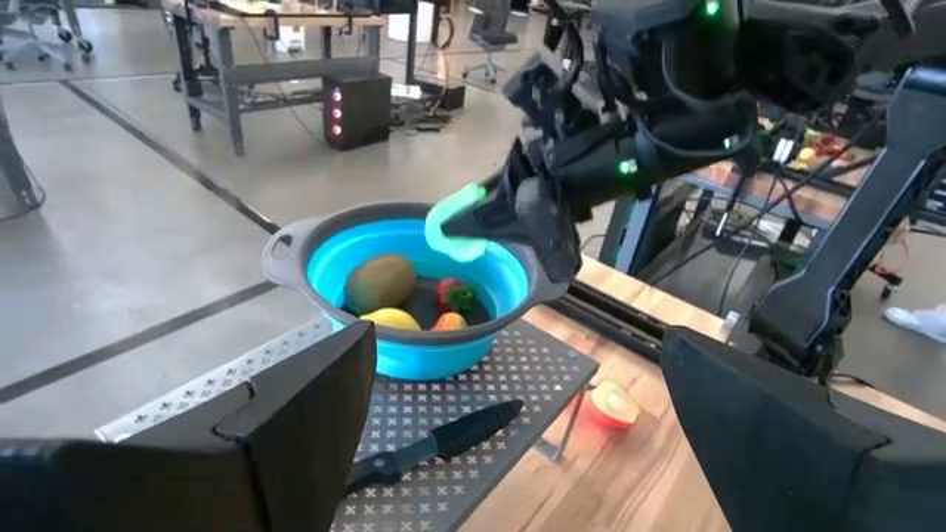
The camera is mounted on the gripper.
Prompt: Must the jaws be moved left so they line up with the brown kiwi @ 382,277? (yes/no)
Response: Yes

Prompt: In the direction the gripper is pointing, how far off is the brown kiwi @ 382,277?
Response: 29.5 cm

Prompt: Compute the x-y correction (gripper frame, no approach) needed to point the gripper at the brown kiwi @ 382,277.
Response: 9.3 cm to the left / 9.3 cm down

